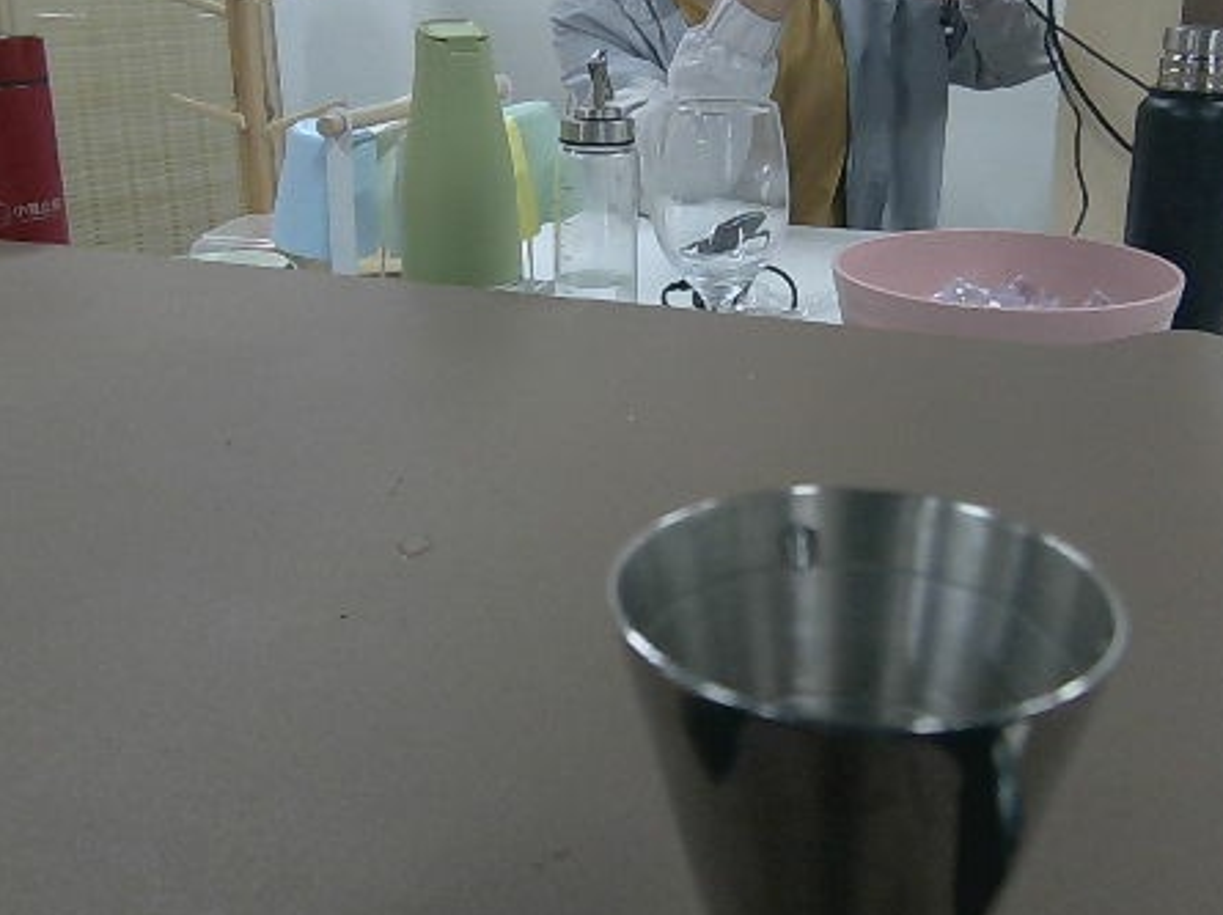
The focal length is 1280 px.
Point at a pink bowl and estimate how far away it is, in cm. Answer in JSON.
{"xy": [897, 259], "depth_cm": 81.5}
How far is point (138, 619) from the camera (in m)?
0.34
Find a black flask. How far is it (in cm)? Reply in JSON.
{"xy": [1194, 119], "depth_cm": 77.7}
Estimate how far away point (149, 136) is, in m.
1.85
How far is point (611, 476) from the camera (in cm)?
43.6
